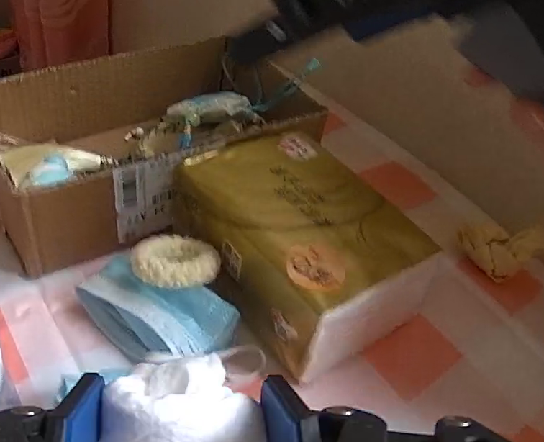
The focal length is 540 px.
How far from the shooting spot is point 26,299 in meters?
0.28

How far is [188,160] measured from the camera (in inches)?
12.16

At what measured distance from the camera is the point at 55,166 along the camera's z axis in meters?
0.30

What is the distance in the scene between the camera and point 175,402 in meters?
0.12

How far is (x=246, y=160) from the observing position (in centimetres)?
31.3

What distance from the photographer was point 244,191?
29.1 cm

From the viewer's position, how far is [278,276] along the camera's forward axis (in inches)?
10.03

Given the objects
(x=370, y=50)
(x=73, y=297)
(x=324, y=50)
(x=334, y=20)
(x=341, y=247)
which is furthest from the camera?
(x=324, y=50)

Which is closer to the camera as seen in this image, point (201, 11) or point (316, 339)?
point (316, 339)

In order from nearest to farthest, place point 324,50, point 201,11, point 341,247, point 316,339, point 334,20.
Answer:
point 334,20 < point 316,339 < point 341,247 < point 324,50 < point 201,11

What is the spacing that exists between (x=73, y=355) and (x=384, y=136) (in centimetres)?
33.9

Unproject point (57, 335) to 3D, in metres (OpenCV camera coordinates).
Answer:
(-0.116, 0.062, 0.270)

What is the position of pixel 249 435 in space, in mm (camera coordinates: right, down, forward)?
(-5, 54, 128)

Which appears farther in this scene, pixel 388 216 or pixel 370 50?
pixel 370 50

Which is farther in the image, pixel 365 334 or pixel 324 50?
pixel 324 50

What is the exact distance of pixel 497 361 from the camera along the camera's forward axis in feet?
0.99

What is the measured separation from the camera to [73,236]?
0.967 feet

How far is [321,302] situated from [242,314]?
0.213 ft

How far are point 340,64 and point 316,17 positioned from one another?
0.34m

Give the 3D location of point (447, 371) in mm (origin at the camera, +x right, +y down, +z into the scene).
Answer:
(105, 85, 292)

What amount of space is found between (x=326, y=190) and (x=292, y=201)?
24mm

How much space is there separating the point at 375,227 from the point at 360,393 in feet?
0.29

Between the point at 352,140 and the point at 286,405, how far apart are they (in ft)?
1.22
